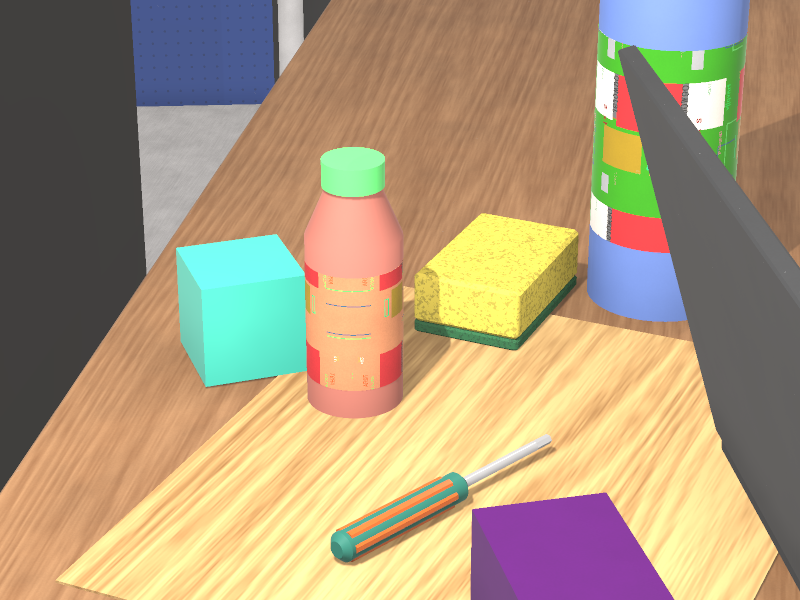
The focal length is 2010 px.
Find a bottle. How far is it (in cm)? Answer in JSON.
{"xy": [354, 289], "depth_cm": 93.5}
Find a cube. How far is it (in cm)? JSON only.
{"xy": [242, 309], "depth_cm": 98.3}
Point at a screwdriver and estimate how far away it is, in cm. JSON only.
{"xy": [416, 508], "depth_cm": 86.8}
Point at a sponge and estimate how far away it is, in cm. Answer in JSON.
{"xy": [496, 281], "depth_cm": 102.7}
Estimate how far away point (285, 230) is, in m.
1.172
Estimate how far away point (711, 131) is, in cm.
102.1
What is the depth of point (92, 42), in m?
1.607
